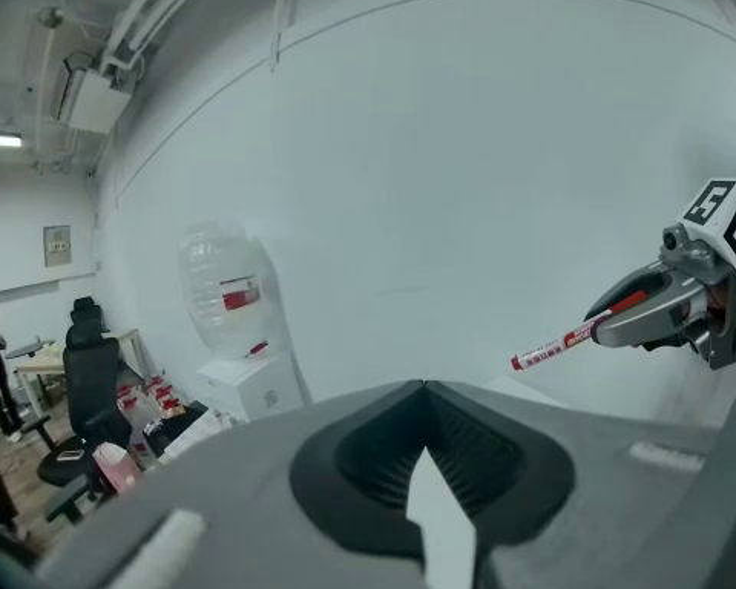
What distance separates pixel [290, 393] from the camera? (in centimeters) ~94.9 centimeters
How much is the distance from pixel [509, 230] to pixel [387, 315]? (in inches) ~18.1 inches
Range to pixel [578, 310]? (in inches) ~19.9 inches
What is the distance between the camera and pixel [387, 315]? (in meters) ~0.758 meters
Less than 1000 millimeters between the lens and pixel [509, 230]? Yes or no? Yes
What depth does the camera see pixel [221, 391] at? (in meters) ~0.766 meters
